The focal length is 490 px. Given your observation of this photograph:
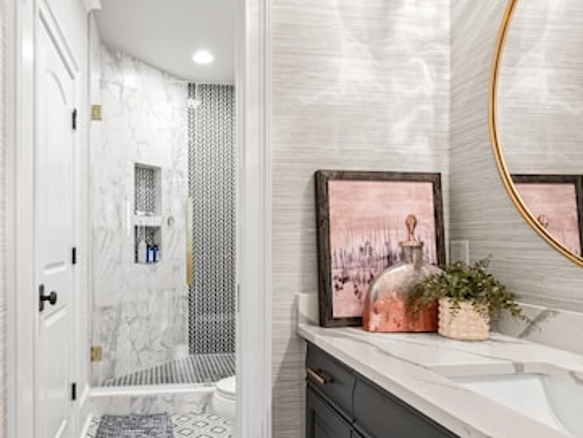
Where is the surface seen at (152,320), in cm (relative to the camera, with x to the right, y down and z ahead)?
(-117, 85, 393)

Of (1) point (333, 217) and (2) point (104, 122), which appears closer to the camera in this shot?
(1) point (333, 217)

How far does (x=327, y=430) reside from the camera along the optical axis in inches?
56.0

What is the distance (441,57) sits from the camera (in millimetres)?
1912

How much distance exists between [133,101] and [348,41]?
8.29 ft

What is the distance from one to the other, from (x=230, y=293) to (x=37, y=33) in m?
3.07

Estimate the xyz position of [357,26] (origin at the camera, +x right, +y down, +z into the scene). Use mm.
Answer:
(213, -657, 1806)

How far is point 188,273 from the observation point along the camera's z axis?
162 inches

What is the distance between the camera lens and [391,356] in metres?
1.24

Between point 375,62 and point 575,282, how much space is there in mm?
937

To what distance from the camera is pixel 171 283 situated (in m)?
4.14

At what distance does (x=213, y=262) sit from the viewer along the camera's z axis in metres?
4.46

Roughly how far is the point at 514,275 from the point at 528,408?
50 centimetres

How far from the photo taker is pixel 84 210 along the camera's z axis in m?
3.02

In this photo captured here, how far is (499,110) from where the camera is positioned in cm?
167

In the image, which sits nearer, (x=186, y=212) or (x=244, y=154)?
(x=244, y=154)

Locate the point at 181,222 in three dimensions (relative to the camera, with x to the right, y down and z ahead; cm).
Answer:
(-98, 3, 424)

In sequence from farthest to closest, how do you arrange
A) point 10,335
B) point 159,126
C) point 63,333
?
1. point 159,126
2. point 63,333
3. point 10,335

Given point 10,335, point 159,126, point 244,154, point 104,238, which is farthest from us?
point 159,126

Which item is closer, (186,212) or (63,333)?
(63,333)

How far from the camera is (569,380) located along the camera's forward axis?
1171mm

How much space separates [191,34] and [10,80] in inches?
88.9

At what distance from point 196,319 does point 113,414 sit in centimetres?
143
